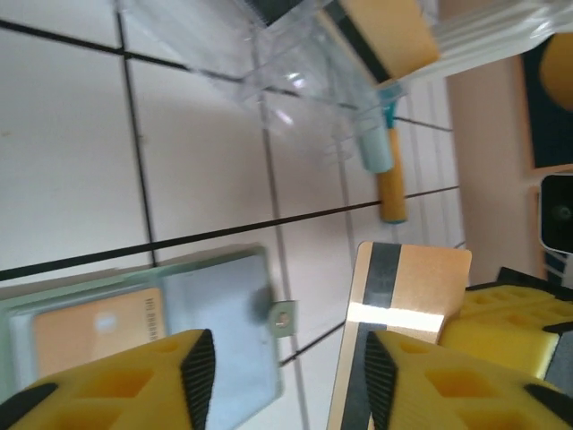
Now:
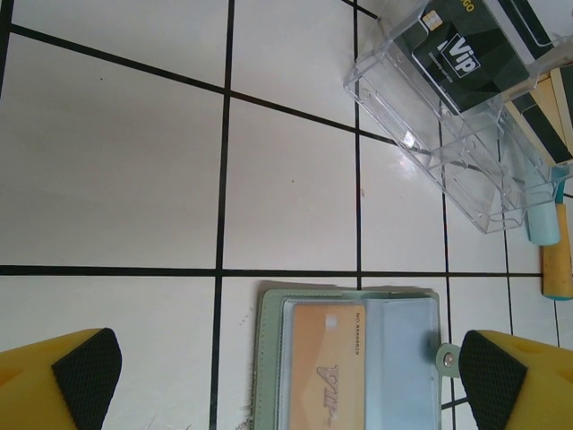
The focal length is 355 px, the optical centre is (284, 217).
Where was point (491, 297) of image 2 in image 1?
[330, 235]
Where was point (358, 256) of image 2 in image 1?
[148, 224]
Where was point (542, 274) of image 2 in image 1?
[380, 201]
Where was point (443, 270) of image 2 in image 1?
[270, 218]
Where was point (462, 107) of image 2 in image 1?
[269, 18]
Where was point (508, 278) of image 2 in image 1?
[347, 211]
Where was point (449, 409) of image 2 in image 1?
[292, 363]
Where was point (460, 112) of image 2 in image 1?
[268, 25]
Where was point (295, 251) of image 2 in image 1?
[32, 237]
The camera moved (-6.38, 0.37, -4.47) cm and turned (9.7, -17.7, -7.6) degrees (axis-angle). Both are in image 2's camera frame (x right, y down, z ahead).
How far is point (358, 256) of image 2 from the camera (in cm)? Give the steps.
In image 1: (148, 224)
Lens distortion: small
Corrected for the turn = (148, 224) rotated by (-9.7, 17.7, 7.6) degrees = (259, 273)
Parallax in x = 259 − 358 = -99 px
Pixels from centre = 259 − 284 = -25 px
Depth = (focal length × move right − pixels from centre × move ahead) ÷ parallax = (355 × (-6.38) − (-25) × (-4.47)) ÷ (-99) = (-2264.9 − 111.75) ÷ (-99) = -2376.65 ÷ (-99) = 24.0 cm
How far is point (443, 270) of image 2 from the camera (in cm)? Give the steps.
In image 1: (270, 218)
Lens distortion: small
Corrected for the turn = (270, 218) rotated by (-9.7, 17.7, 7.6) degrees = (378, 286)
Parallax in x = 378 − 443 = -65 px
Pixels from centre = 378 − 284 = 94 px
Depth = (focal length × move right − pixels from centre × move ahead) ÷ parallax = (355 × (-6.38) − 94 × (-4.47)) ÷ (-65) = (-2264.9 − (-420.18)) ÷ (-65) = -1844.72 ÷ (-65) = 28.4 cm
